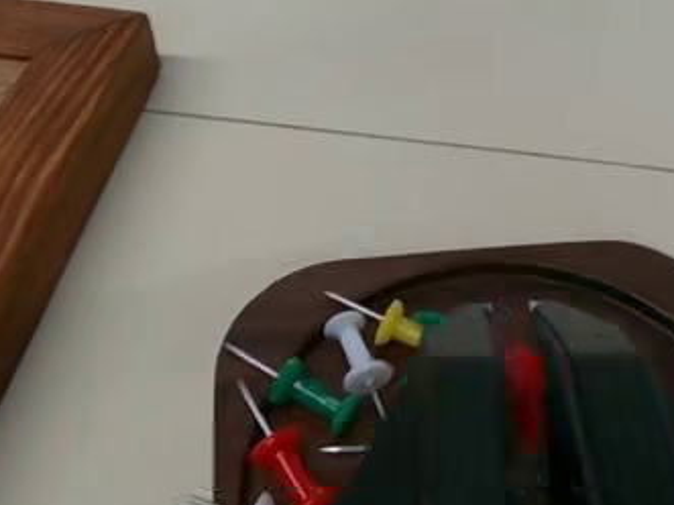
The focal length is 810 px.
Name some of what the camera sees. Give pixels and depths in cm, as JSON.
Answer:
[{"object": "red pushpin", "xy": [524, 391], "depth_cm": 7.8}]

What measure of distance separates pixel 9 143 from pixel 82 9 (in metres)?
0.04

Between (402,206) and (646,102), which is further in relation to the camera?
(646,102)

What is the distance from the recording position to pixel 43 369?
0.488 ft

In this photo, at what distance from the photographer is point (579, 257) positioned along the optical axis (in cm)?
15.1

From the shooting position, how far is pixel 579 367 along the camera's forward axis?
0.245 ft

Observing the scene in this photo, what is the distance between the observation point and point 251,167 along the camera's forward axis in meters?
0.18

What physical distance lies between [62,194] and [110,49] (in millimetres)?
40

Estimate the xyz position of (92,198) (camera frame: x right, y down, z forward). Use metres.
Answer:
(-0.050, -0.011, 0.172)

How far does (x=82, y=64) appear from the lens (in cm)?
17.8

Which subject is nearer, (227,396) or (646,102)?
(227,396)

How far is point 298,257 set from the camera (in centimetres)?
16.5

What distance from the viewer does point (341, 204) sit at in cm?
17.4

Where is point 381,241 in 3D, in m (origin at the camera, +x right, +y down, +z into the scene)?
(0.010, -0.002, 0.168)

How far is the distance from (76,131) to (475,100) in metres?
0.09

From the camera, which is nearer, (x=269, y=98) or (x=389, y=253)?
(x=389, y=253)

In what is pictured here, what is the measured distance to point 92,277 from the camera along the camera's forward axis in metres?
0.16

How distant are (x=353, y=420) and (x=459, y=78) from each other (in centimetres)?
10.4
